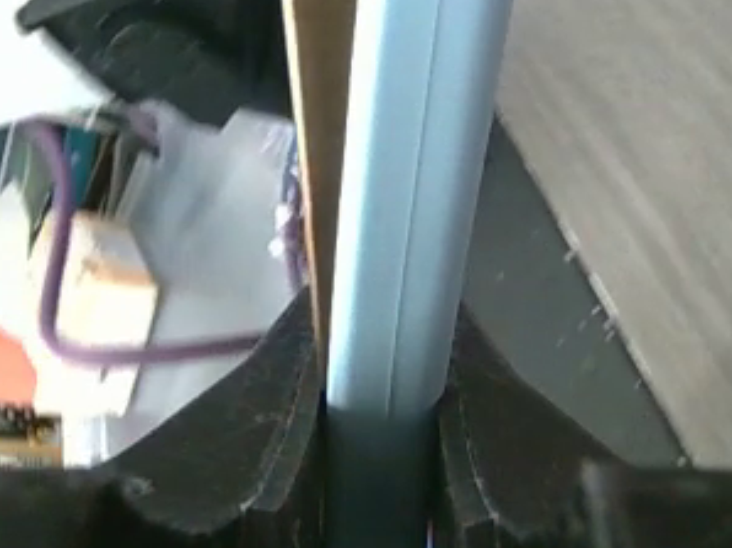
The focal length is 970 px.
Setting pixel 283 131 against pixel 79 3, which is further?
pixel 283 131

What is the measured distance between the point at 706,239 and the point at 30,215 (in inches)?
22.55

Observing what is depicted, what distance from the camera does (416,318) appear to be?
0.088 m

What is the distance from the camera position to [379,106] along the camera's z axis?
0.247ft

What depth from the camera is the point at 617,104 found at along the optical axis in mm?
294

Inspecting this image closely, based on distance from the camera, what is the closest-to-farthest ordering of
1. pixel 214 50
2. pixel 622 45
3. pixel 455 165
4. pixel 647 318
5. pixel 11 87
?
1. pixel 455 165
2. pixel 647 318
3. pixel 622 45
4. pixel 214 50
5. pixel 11 87

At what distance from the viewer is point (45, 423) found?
3.318 meters

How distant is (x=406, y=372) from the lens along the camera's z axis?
0.091 metres

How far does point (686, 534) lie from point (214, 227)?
0.588 meters

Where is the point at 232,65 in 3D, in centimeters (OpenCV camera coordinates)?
(-5.0, -7.9, 35.9)

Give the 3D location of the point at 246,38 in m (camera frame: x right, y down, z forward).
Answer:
(-0.045, -0.089, 0.360)

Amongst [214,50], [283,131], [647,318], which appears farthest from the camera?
[283,131]

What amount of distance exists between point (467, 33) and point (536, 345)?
0.247 metres

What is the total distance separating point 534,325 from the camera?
0.314 metres

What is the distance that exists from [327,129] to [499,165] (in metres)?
0.265

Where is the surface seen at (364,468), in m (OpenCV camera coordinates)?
(0.000, 0.019, 0.095)

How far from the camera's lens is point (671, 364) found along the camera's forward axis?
0.262 metres

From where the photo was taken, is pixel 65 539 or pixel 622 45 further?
pixel 622 45

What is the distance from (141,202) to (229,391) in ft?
2.293

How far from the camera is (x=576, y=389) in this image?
0.292 m

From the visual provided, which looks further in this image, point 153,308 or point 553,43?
point 153,308

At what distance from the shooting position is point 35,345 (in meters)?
0.673
